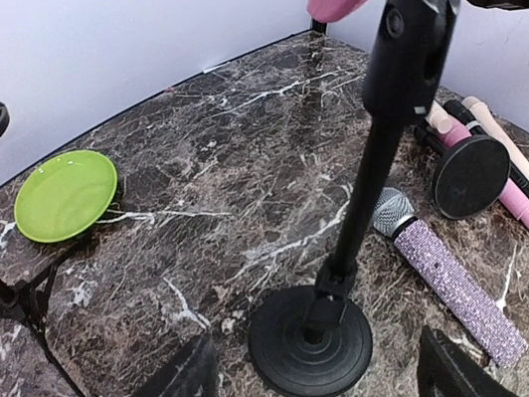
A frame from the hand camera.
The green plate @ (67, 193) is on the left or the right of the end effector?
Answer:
left
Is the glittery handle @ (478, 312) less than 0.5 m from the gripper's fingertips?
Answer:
Yes.
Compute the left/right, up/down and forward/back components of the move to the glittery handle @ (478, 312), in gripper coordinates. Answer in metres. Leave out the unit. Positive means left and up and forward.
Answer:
-0.159, -0.151, 0.139
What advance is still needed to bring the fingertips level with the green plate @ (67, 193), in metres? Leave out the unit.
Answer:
0.253
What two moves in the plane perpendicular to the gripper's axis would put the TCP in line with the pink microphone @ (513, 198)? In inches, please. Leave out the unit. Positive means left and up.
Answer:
-10.9, -4.5
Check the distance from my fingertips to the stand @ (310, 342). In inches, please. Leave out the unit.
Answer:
7.7
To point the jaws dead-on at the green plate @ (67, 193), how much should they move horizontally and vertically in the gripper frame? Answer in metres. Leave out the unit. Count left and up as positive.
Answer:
0.316, -0.086
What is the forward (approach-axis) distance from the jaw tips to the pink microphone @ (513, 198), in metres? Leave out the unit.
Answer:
0.300
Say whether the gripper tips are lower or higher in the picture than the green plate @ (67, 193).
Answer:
Lower.
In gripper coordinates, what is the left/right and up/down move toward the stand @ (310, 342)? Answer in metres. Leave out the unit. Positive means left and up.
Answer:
0.003, -0.154
